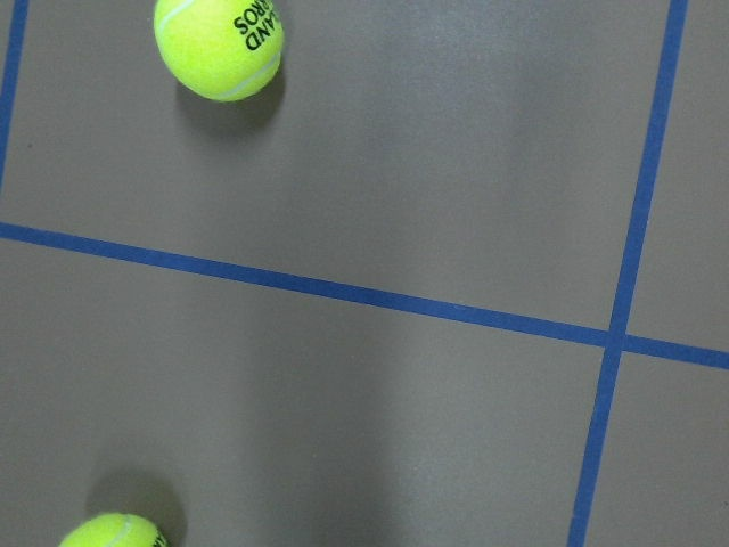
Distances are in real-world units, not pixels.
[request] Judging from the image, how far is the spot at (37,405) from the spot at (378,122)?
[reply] 29.1 cm
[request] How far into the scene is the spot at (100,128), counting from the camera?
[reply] 33.9 cm
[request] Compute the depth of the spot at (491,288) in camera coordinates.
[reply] 32.3 cm
